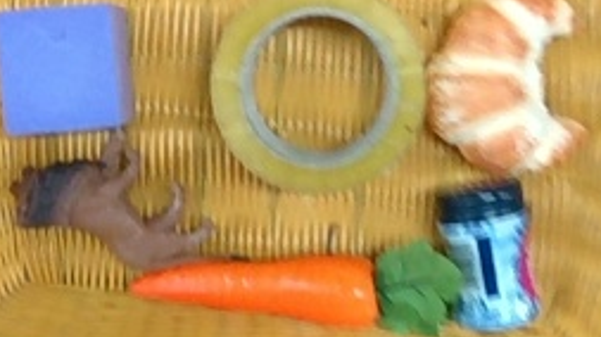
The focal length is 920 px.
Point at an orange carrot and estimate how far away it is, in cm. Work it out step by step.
Position in the image: (326, 290)
Endpoints: (134, 291), (374, 291)
Size in pixels = 374 - 134 = 240 px
Physical size ≈ 13.9 cm
Depth = focal length · physical size / size in pixels = 920 · 13.9 / 240 = 53.3 cm
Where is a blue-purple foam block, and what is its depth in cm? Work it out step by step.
Position in the image: (62, 55)
Endpoints: (58, 8), (69, 131)
Size in pixels = √((69 - 58)² + (131 - 8)²) = 123 px
Physical size ≈ 6.1 cm
Depth = focal length · physical size / size in pixels = 920 · 6.1 / 123 = 45.6 cm
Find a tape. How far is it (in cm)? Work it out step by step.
Position in the image: (293, 167)
Endpoints: (212, 86), (424, 86)
Size in pixels = 424 - 212 = 212 px
Physical size ≈ 11.1 cm
Depth = focal length · physical size / size in pixels = 920 · 11.1 / 212 = 48.2 cm
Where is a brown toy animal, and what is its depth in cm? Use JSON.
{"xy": [77, 195], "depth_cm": 50.8}
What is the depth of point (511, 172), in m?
0.51
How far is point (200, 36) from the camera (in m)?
0.52
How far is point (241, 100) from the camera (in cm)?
48.3
